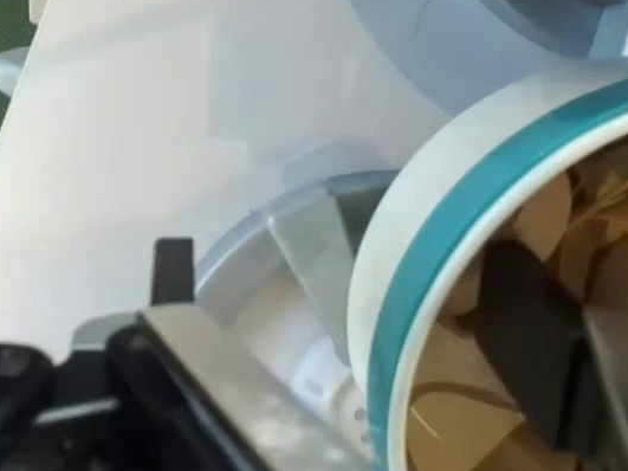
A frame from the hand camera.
From the camera, how far is pixel x=240, y=46?
approximately 21.6 centimeters
Work out how far pixel x=389, y=4 is from the camera's viewpoint.
approximately 22.0 centimeters
In this picture, how far from the camera is pixel x=603, y=187?
approximately 18.1 centimeters
Need depth of pixel x=353, y=73 from the camera.
approximately 22.4 centimeters
What distance separates pixel x=136, y=1 from pixel x=188, y=320?
approximately 11.3 centimeters
